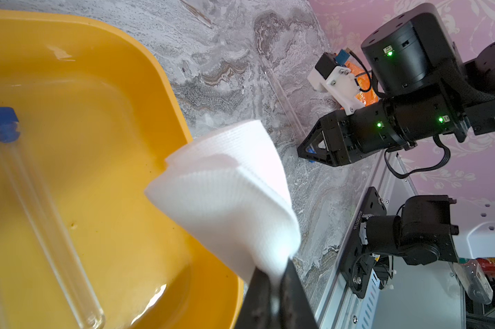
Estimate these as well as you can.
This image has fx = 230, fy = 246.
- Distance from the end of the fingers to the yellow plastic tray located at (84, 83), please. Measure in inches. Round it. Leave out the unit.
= 9
